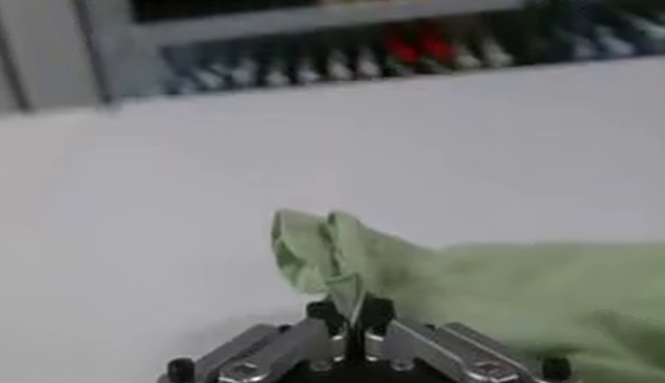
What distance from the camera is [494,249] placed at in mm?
323

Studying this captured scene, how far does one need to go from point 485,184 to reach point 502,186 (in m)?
0.011

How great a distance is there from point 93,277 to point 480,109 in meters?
0.342

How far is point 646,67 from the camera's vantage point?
1.768 feet

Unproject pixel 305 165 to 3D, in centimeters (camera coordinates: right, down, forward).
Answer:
(-2.2, -2.1, 44.6)

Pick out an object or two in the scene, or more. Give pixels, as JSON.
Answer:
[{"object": "cloth", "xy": [341, 260]}]

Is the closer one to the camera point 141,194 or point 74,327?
point 74,327

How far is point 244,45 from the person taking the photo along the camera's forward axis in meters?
1.486

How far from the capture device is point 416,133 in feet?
1.550

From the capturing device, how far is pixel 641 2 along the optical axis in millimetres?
1415

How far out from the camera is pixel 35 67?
1931mm

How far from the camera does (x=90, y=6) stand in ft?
4.090

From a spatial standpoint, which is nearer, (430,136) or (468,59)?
(430,136)

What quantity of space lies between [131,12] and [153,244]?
3.435ft

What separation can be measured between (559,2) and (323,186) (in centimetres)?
93.0

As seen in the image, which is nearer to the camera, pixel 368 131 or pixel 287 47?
pixel 368 131

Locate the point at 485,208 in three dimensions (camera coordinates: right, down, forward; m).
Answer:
(0.098, 0.011, 0.369)

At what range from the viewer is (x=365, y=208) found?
38.4 cm
